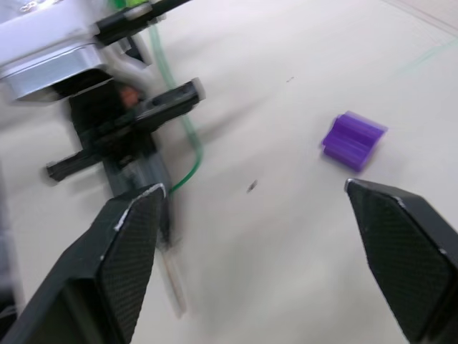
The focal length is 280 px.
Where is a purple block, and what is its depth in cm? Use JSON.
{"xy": [353, 136], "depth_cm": 18.1}
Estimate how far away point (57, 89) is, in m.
0.113
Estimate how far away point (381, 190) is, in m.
0.083
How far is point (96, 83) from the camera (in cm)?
13.6
